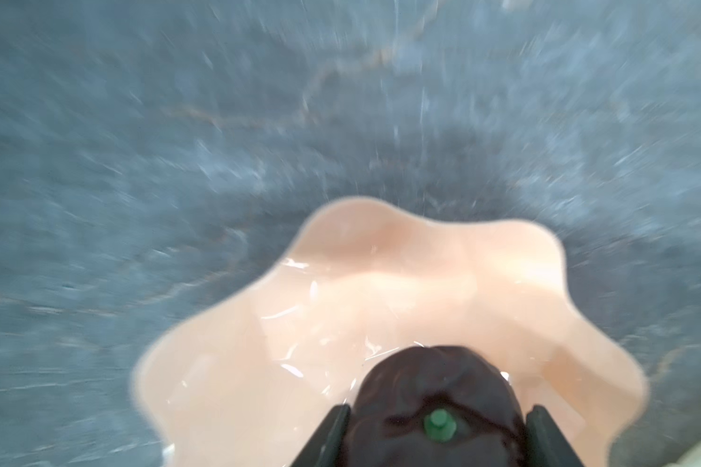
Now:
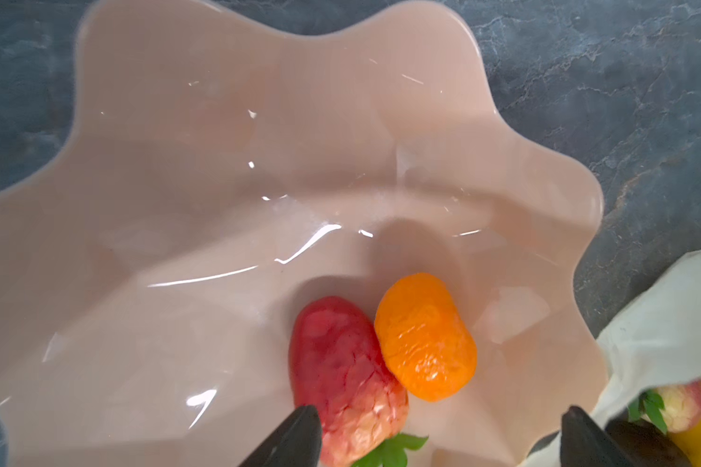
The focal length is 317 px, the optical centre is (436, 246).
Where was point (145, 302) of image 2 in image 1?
[270, 374]
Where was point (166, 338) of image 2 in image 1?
[273, 404]
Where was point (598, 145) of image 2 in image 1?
[648, 313]
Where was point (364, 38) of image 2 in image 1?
[478, 233]
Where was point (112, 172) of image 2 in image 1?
[289, 290]
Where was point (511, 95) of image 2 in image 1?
[576, 258]
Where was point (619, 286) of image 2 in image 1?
[651, 449]
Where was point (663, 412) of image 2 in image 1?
out of view
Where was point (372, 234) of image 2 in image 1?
hidden
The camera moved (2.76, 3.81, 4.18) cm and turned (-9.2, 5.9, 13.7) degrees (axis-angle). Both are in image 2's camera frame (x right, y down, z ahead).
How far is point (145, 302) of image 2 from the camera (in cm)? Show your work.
Match in image 1: (270, 374)
Lens distortion: small, but non-square pixels can throw off triangulation
Depth ≈ 13.2 cm
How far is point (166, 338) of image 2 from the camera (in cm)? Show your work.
Match in image 1: (273, 404)
Lens distortion: small, but non-square pixels can throw off triangulation
Depth ≈ 13.8 cm
